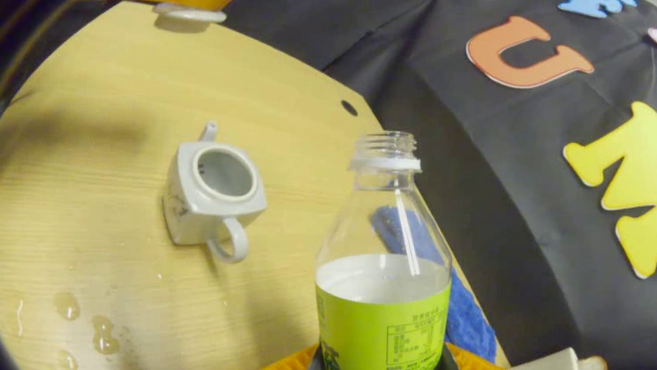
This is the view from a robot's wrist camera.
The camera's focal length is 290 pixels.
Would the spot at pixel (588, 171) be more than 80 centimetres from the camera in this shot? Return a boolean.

false

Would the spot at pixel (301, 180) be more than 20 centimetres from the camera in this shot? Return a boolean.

true

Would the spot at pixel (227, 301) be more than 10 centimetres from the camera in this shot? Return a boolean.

true

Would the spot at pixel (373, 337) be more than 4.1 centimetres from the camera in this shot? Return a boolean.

true

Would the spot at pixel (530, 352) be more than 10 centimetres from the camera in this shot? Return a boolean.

true

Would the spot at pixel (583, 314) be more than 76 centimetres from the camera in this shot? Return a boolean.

false

